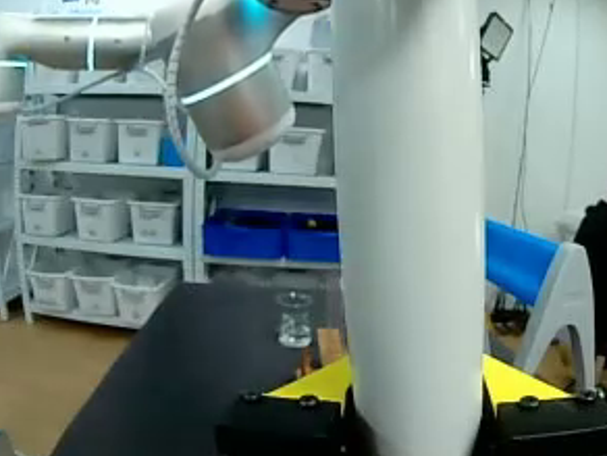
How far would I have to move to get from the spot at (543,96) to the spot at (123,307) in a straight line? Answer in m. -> 3.01
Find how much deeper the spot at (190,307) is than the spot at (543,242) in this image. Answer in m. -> 0.53
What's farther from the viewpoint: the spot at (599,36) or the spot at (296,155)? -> spot at (599,36)
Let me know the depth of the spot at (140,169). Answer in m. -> 2.20
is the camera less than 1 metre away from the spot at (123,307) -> no
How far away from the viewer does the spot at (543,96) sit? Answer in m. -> 2.63
